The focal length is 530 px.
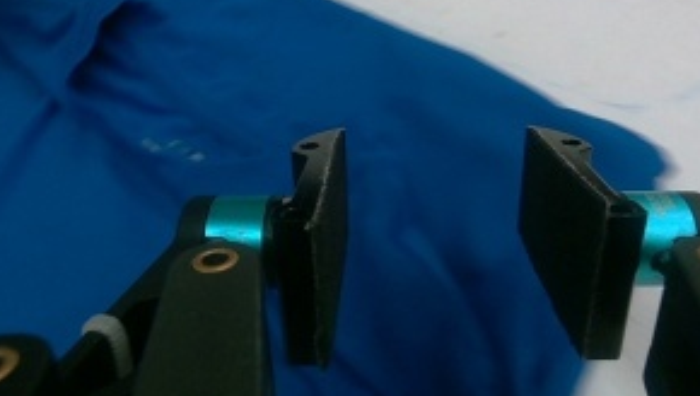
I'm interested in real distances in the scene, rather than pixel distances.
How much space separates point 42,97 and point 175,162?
0.264ft

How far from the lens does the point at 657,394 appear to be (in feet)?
0.233

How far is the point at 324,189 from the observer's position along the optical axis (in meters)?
0.087

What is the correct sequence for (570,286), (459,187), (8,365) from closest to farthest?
(8,365) → (570,286) → (459,187)

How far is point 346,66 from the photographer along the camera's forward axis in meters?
0.209

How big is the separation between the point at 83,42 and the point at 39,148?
59 millimetres

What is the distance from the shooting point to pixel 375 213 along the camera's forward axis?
0.171 metres

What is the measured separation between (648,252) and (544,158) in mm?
28

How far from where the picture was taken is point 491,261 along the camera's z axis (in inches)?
5.91

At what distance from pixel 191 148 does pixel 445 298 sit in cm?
11.2

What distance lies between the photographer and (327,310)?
0.088 meters

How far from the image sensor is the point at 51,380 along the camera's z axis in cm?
5.8

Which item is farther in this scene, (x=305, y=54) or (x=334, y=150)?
(x=305, y=54)

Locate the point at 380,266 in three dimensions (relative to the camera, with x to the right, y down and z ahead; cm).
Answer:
(0.9, 2.1, 16.0)

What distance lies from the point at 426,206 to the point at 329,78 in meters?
0.071

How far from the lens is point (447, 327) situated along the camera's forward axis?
0.139m

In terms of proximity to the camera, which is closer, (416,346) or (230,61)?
(416,346)

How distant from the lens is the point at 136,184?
0.641ft

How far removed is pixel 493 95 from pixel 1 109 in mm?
206

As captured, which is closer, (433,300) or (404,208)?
(433,300)

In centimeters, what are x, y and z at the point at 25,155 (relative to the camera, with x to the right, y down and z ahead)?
(-12.7, -1.7, 21.2)

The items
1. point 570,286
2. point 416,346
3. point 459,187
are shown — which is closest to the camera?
point 570,286

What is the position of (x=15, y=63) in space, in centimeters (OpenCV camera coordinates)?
(-15.4, -6.2, 24.8)
